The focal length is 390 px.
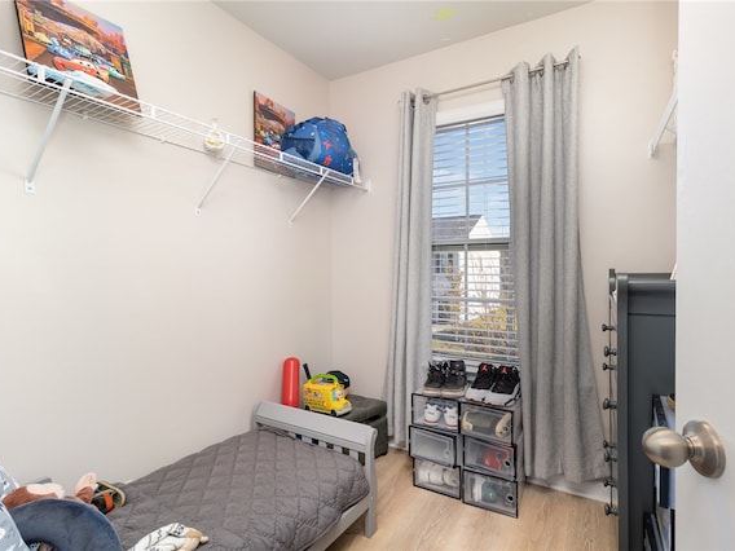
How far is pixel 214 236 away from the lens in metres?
2.11

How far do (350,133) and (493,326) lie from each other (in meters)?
1.74

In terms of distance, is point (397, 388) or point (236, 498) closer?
point (236, 498)

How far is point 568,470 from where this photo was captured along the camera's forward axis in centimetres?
203

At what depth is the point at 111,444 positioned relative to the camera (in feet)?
5.48

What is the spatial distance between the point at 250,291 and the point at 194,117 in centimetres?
98

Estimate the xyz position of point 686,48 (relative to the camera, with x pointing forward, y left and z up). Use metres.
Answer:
(0.54, -0.45, 0.32)

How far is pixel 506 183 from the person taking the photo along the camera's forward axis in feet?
7.67

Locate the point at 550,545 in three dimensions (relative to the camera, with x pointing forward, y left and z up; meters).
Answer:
(1.77, -0.85, -1.25)

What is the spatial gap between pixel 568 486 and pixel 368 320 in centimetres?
159

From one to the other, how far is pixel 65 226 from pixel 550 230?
2262 millimetres

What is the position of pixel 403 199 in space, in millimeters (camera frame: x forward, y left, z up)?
(2569, -239, 505)

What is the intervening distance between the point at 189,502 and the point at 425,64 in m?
2.77

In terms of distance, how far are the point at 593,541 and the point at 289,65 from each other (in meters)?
3.20

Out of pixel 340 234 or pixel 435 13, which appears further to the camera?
pixel 340 234

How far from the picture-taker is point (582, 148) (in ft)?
6.93

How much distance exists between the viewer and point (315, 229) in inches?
111

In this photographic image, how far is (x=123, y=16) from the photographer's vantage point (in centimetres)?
170

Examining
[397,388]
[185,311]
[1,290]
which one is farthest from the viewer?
[397,388]

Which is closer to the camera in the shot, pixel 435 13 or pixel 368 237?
pixel 435 13

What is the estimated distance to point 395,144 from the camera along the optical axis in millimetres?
2722

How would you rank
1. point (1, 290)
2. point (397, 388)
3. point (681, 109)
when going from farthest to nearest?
point (397, 388) > point (1, 290) > point (681, 109)

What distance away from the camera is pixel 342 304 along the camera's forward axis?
2.95 metres
